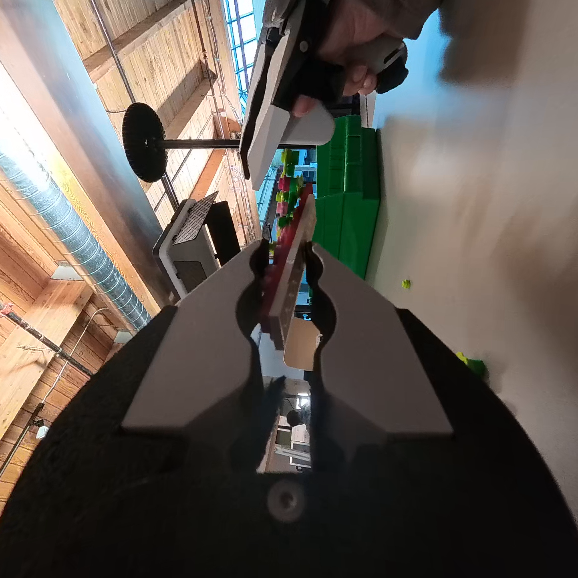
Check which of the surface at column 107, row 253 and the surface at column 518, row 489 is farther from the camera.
surface at column 107, row 253
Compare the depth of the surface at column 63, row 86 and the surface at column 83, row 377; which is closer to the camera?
surface at column 63, row 86
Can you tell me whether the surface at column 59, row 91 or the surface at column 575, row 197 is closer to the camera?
surface at column 575, row 197
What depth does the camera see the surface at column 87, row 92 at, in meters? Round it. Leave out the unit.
1.9
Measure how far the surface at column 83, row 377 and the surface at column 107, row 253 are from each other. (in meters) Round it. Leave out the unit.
1.5
